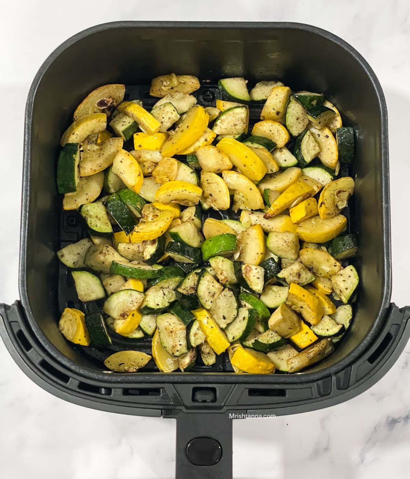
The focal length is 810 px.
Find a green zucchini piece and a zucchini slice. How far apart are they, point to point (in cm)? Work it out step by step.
Green zucchini piece: pixel (136, 270), depth ~ 54.6 cm
Zucchini slice: pixel (68, 168), depth ~ 55.1 cm
Difference across the image ~ 8.3 cm
Depth difference = 55.1 - 54.6 = 0.5 cm
Total distance = sqrt(difference across the image**2 + depth difference**2) = sqrt(8.3**2 + 0.5**2) = 8.3 cm
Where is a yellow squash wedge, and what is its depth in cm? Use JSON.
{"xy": [243, 158], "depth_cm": 55.8}
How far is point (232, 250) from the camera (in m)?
0.544
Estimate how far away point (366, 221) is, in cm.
54.9
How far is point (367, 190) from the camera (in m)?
0.548
